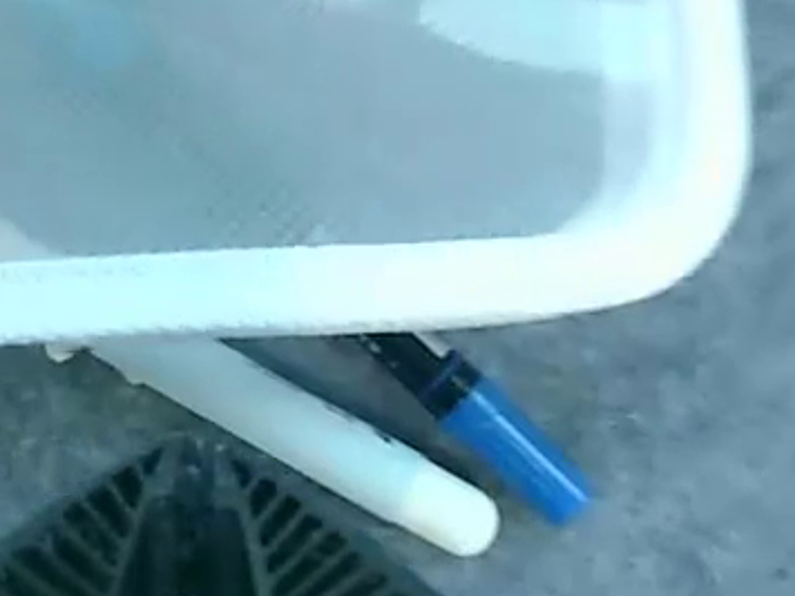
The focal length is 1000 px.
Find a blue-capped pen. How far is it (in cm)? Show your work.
Pixel: (492, 429)
Edges: (453, 443), (500, 393)
Size in the image = √((500 − 453)² + (443 − 393)²) = 69 px
Actual size ≈ 1.1 cm
Distance = focal length × actual size / size in the image = 1000 × 1.1 / 69 = 15.9 cm
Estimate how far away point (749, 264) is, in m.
0.159
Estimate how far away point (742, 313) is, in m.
0.159
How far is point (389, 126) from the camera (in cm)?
16.4
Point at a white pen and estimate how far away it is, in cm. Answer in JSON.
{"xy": [286, 425], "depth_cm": 16.2}
